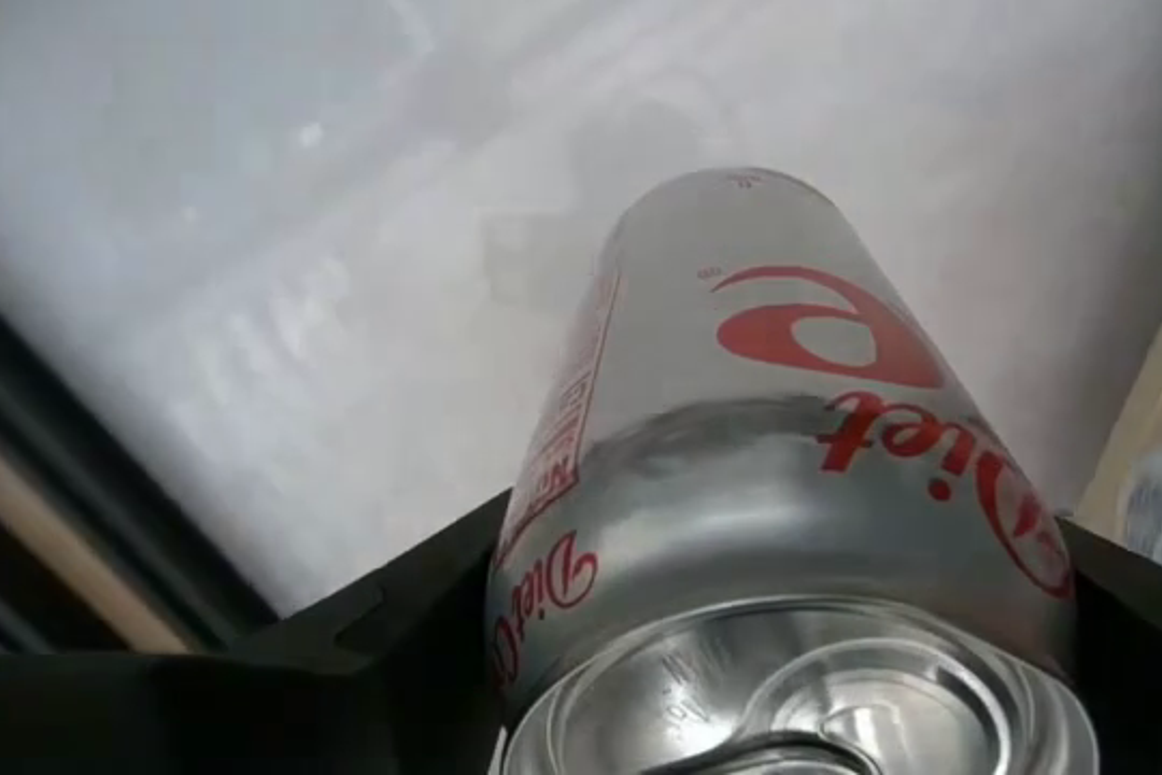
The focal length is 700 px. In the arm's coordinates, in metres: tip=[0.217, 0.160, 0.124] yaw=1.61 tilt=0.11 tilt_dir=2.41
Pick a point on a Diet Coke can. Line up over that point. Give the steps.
Diet Coke can: at (780, 593)
Where the gripper would land: (733, 515)
Error right in the image ≈ -0.004 m
Error up in the image ≈ 0.016 m (measured in the arm's xy plane; from this camera angle, the point appears below the landing spot)
Image right, in the arm's axes = (cos(yaw), sin(yaw)) = (cos(1.61), sin(1.61)) = (-0.039, 0.999)
Image up, in the arm's axes = (-sin(yaw), cos(yaw)) = (-0.999, -0.039)
Move = error right · image right + error up · image up = -0.004 · (-0.039, 0.999) + 0.016 · (-0.999, -0.039) = (-0.016, -0.005) m
New position = tip + move = (0.217, 0.160) + (-0.016, -0.005) = (0.201, 0.155) m
Length of the move = √((-0.016)² + (-0.005)²) = 0.017 m
Already lined up (within 0.02 m)? 0.017 < 0.02, so yes
